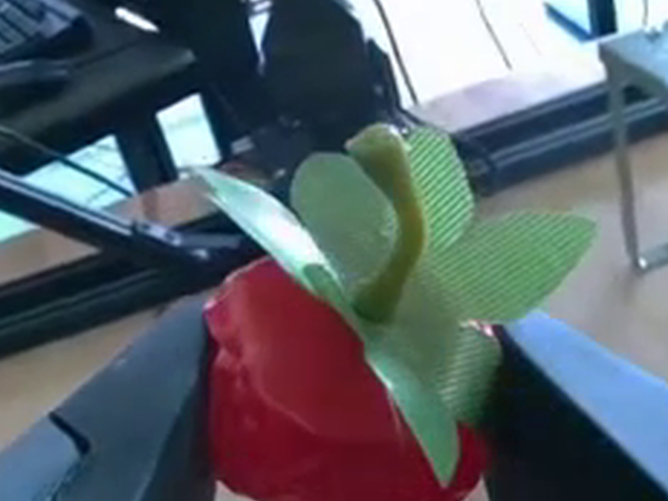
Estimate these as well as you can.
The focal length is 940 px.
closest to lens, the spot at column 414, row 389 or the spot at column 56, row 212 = spot at column 414, row 389
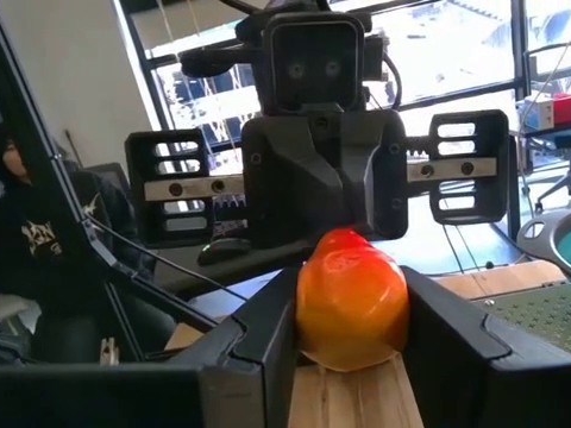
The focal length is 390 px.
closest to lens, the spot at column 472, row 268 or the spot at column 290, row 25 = spot at column 290, row 25
